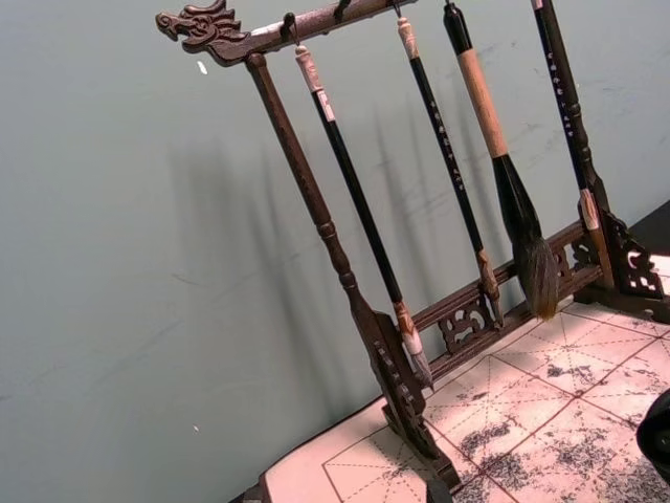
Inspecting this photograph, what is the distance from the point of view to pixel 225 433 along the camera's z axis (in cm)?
50.0

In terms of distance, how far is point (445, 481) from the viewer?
372 millimetres

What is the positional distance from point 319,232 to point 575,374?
30.1cm

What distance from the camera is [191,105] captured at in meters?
0.453

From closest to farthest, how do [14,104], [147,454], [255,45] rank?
1. [255,45]
2. [14,104]
3. [147,454]

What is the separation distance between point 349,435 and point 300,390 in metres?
0.085

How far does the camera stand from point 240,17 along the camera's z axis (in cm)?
45.7

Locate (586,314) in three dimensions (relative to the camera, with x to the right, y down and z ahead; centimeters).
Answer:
(29.0, 8.1, 47.5)

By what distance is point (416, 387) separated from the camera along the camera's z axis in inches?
15.28

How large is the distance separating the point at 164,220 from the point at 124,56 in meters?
0.176

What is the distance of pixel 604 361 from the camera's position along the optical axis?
16.40 inches

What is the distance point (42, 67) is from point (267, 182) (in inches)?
9.80

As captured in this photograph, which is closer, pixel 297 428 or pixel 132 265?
pixel 132 265

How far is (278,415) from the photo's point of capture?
52.0 centimetres

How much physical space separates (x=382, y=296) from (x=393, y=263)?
45 mm

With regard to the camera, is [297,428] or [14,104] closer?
[14,104]

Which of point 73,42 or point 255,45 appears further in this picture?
point 73,42

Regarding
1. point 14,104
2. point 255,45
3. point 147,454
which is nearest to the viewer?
point 255,45

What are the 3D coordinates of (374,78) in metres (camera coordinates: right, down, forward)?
(0.046, -0.203, 0.501)

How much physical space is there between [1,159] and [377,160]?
39.9 centimetres

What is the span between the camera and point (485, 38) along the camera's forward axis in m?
0.549

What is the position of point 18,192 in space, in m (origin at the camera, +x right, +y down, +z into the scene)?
(-0.320, -0.053, 0.410)

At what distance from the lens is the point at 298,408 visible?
0.528 m
